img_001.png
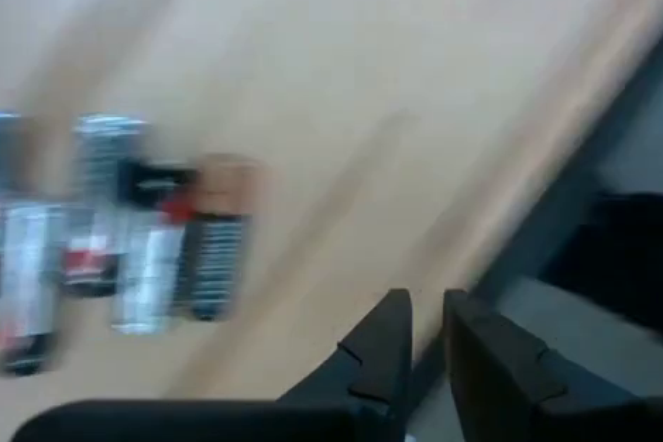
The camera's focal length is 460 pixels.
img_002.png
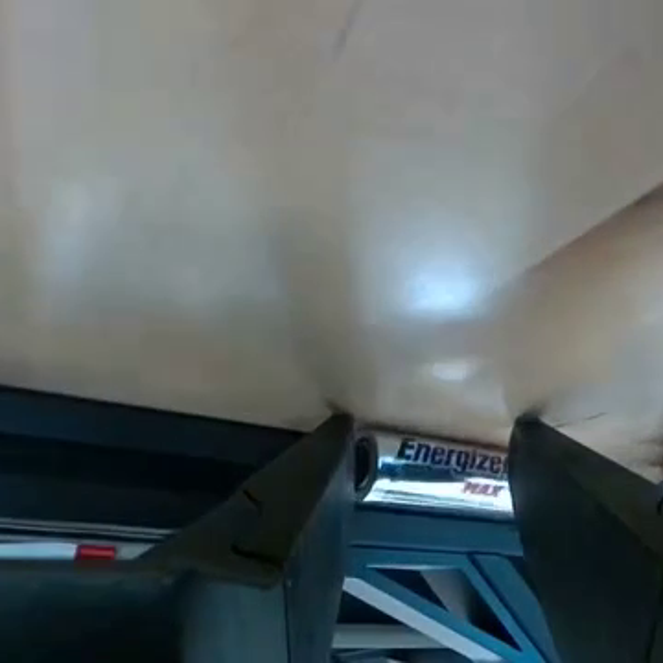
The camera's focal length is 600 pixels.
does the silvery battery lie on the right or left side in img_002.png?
right

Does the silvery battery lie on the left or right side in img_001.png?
left

